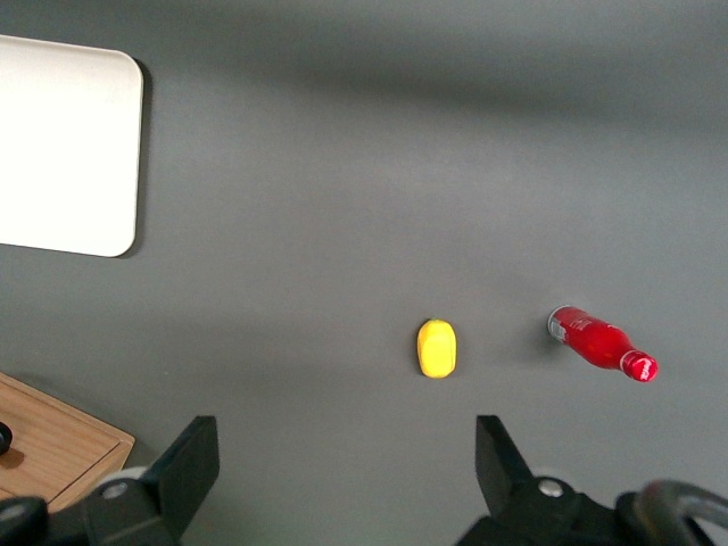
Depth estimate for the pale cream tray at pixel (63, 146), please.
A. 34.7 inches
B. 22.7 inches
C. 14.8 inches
B
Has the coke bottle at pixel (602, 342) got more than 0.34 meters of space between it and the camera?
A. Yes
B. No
A
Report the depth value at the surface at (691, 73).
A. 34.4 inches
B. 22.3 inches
B
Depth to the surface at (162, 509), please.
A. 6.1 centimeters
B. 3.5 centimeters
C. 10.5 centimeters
C
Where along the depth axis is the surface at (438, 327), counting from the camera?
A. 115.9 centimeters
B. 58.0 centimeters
B
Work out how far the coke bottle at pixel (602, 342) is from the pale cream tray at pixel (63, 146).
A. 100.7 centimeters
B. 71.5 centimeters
B
